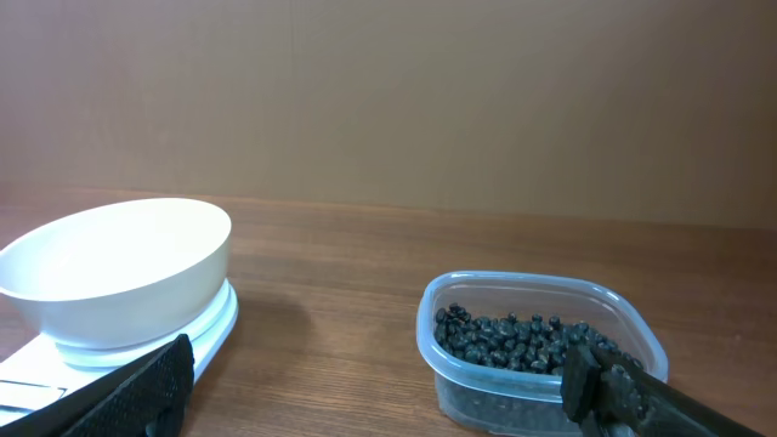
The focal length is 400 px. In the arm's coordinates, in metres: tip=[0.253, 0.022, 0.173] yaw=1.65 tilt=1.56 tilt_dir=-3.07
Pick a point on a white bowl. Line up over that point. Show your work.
White bowl: at (114, 273)
Where the gripper would land: below the image
Gap right in the image ≈ -0.257 m
Gap up in the image ≈ 0.242 m
Image right, in the arm's axes = (cos(yaw), sin(yaw)) = (cos(1.65), sin(1.65)) = (-0.079, 0.997)
Image up, in the arm's axes = (-sin(yaw), cos(yaw)) = (-0.997, -0.079)
Move = gap right × image right + gap up × image up = -0.257 × (-0.079, 0.997) + 0.242 × (-0.997, -0.079) = (-0.221, -0.275) m
Target = tip + move = (0.253, 0.022) + (-0.221, -0.275) = (0.032, -0.253) m
Distance to move = √((-0.221)² + (-0.275)²) = 0.353 m
Already lined up (within 0.02 m)? 0.353 ≥ 0.02, so no
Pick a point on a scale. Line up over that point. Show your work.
Scale: at (50, 369)
Where the gripper would land: below the image
Gap right in the image ≈ -0.252 m
Gap up in the image ≈ 0.147 m
Image right, in the arm's axes = (cos(yaw), sin(yaw)) = (cos(1.65), sin(1.65)) = (-0.079, 0.997)
Image up, in the arm's axes = (-sin(yaw), cos(yaw)) = (-0.997, -0.079)
Move = gap right × image right + gap up × image up = -0.252 × (-0.079, 0.997) + 0.147 × (-0.997, -0.079) = (-0.127, -0.263) m
Target = tip + move = (0.253, 0.022) + (-0.127, -0.263) = (0.126, -0.241) m
Distance to move = √((-0.127)² + (-0.263)²) = 0.292 m
Already lined up (within 0.02 m)? 0.292 ≥ 0.02, so no
